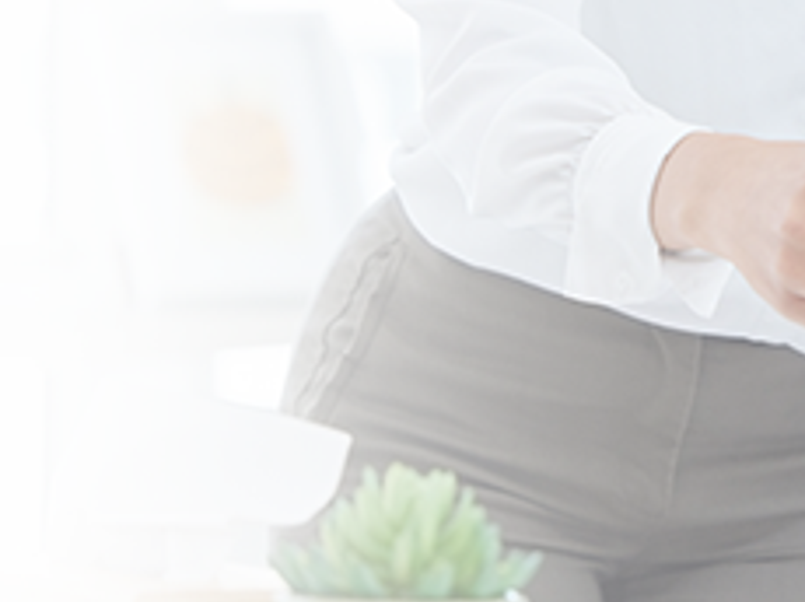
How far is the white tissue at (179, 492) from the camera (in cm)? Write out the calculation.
Edges: (60, 460), (317, 513)
Physical size ≈ 12.6 cm
Apparent size = √((317 − 60)² + (513 − 460)²) = 262 px
Focal length ≈ 5730 px
Distance = focal length × physical size / apparent size = 5730 × 12.6 / 262 = 275.6 cm
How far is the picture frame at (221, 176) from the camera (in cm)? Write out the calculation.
Edges: (219, 10), (219, 301)
Physical size ≈ 24.7 cm
Apparent size = 301 − 10 = 291 px
Distance = focal length × physical size / apparent size = 5730 × 24.7 / 291 = 486.4 cm
